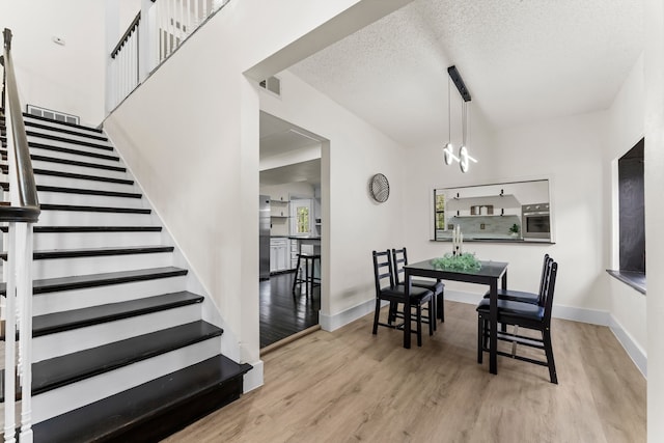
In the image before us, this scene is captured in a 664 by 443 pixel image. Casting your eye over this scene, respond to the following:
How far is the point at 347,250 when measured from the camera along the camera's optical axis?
135 inches

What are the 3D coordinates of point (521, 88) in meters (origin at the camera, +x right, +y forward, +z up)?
(1.97, 2.90, 1.38)

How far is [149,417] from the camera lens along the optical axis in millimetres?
1428

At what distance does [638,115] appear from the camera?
2.36m

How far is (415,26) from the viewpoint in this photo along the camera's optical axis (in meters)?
2.08

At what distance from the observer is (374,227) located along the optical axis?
3.95 metres

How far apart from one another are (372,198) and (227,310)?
2.49 m

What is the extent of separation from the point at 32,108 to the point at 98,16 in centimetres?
198

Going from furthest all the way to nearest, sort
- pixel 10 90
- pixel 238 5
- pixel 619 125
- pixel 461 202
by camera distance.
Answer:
pixel 461 202 → pixel 619 125 → pixel 238 5 → pixel 10 90

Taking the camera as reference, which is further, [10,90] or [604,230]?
[604,230]

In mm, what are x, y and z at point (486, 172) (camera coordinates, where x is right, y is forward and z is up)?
(2276, 4117, 720)

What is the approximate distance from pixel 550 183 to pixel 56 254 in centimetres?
512

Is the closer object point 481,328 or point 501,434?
point 501,434

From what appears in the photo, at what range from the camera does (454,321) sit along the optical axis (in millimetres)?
3416

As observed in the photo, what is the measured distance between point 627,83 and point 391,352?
3417mm

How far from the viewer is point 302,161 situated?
4.35 metres

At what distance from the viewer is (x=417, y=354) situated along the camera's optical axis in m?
2.55

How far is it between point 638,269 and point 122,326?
4.70 metres

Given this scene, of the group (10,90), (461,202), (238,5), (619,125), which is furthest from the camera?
(461,202)

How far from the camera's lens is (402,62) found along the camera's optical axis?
8.24 ft

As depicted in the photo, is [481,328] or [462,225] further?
[462,225]

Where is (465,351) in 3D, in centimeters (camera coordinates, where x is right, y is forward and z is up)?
(124, 260, -121)

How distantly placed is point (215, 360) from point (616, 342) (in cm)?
376
